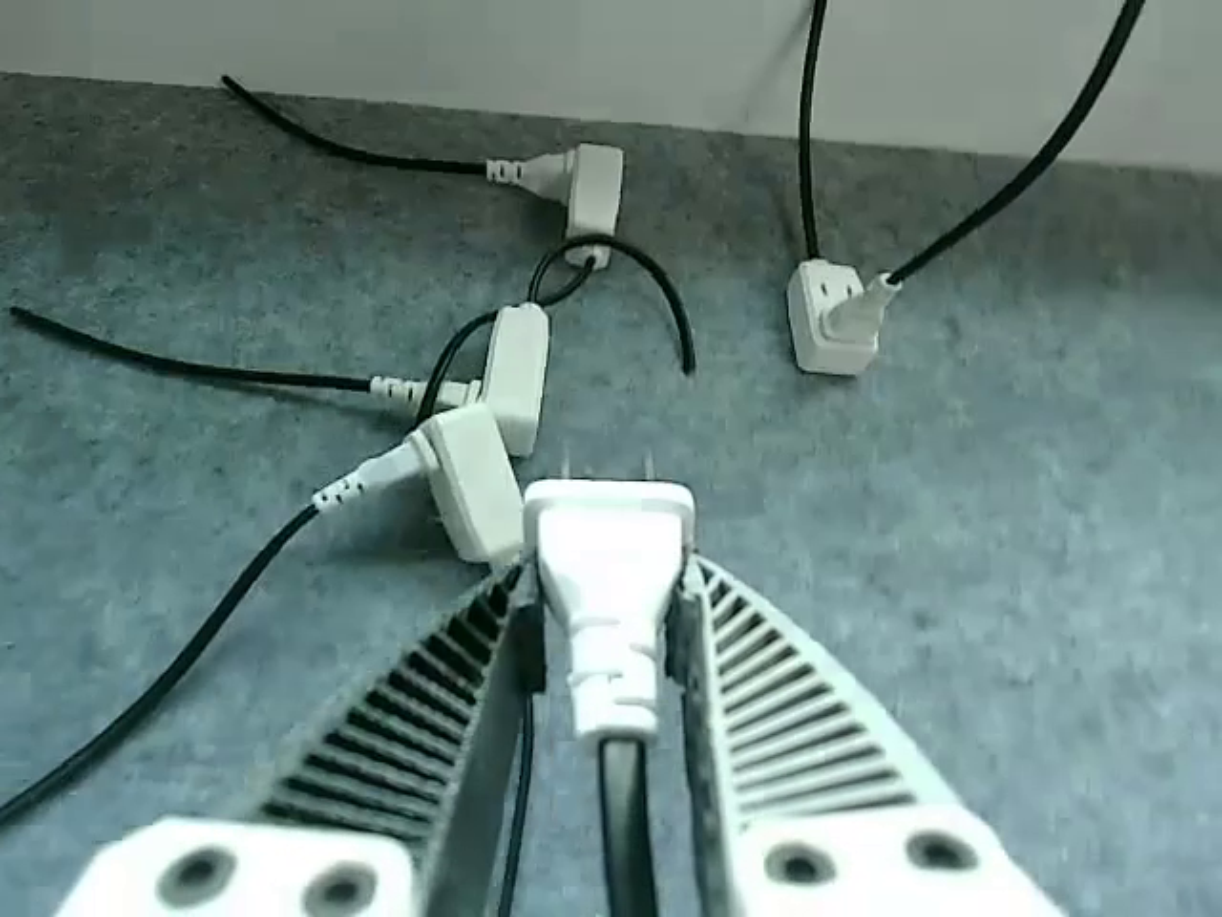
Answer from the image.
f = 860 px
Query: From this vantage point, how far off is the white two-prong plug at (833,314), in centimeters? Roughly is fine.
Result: 36 centimeters
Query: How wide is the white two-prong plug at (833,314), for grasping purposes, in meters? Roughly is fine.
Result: 0.04 meters
